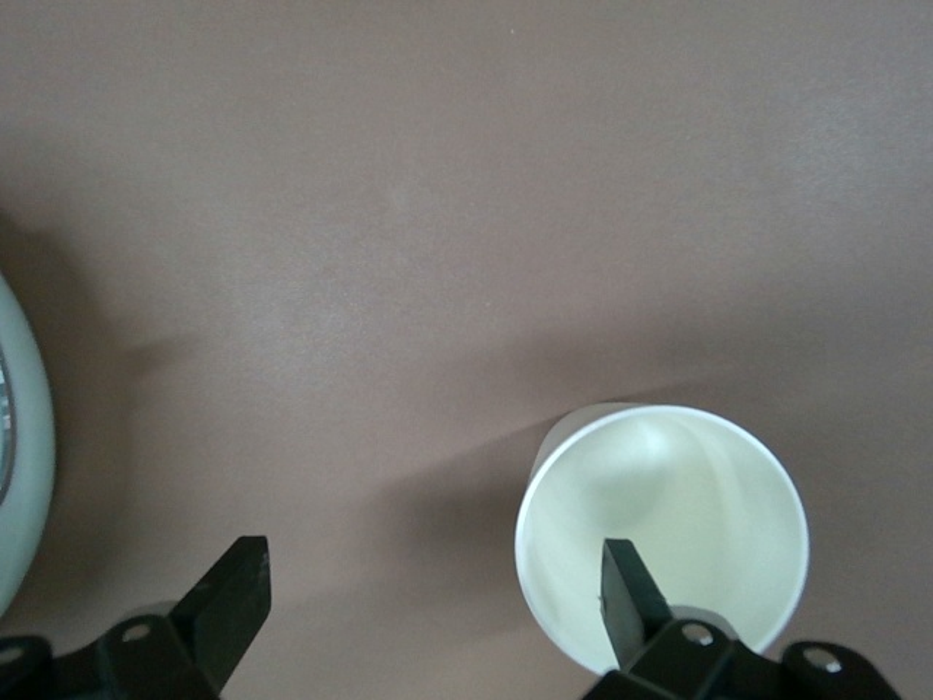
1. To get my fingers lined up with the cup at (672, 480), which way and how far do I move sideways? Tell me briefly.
From here, 9.0 centimetres to the right.
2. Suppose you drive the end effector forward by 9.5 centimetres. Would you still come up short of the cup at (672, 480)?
No
